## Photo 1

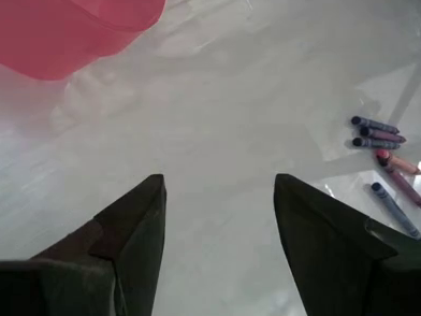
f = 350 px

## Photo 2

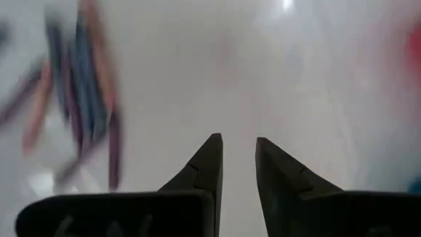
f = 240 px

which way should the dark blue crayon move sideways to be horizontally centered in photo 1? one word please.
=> left
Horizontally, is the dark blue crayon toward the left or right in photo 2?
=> left
